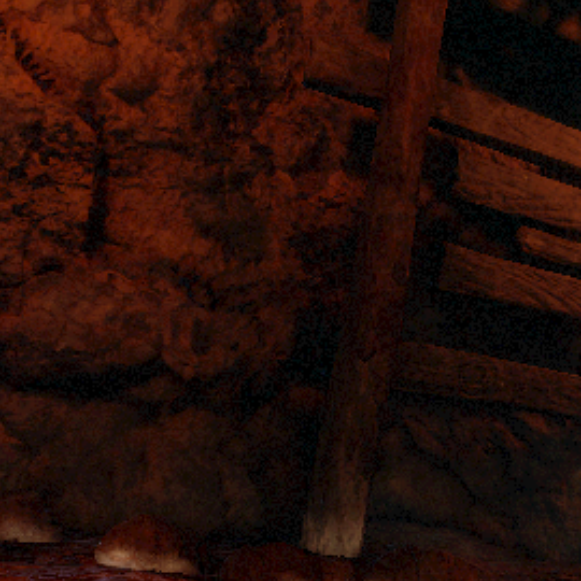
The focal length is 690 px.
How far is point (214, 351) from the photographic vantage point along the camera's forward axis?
346 cm

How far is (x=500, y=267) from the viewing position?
357cm

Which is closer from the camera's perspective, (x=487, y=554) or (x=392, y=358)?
(x=392, y=358)

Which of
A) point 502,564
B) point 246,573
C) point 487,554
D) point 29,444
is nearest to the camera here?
point 246,573

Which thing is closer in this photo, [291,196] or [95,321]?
[95,321]

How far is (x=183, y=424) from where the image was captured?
3317 mm

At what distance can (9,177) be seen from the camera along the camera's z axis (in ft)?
10.9

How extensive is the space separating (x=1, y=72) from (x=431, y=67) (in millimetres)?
1913

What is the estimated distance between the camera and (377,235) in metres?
3.19

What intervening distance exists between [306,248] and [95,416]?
1.35 meters

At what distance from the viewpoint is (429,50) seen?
10.9ft

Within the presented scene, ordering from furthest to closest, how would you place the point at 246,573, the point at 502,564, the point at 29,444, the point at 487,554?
the point at 487,554 > the point at 502,564 > the point at 29,444 > the point at 246,573

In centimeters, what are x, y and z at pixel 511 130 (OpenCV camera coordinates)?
(118, -83, 364)

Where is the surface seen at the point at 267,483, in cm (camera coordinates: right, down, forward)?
(-10, 96, 333)

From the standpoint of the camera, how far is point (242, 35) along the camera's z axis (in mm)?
3694

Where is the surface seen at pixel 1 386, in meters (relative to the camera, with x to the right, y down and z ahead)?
(-1.28, 0.45, 3.20)

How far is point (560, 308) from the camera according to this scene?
366cm

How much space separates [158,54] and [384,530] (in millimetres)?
2666

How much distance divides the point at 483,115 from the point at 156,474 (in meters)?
2.42

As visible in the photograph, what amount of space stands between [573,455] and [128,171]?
2.95 metres

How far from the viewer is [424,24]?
333 centimetres

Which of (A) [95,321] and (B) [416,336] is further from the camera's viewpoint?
(B) [416,336]

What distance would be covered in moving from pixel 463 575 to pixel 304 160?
224 centimetres
